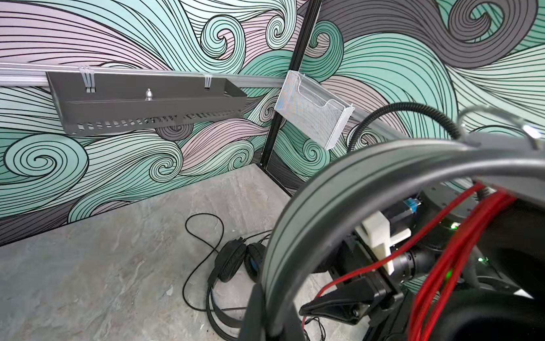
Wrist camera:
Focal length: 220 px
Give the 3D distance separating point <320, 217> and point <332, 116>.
Estimated: 70.5 cm.
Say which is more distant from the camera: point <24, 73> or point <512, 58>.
Probably point <512, 58>.
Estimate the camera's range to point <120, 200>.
Roughly 68.8 cm from the viewpoint.
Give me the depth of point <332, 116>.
Roughly 72.5 cm.
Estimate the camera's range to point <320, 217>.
It's about 6.8 cm away.
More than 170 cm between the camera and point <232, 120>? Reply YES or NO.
NO.
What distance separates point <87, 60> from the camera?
45.3 cm or so.
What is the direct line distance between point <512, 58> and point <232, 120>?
Just about 77.5 cm.
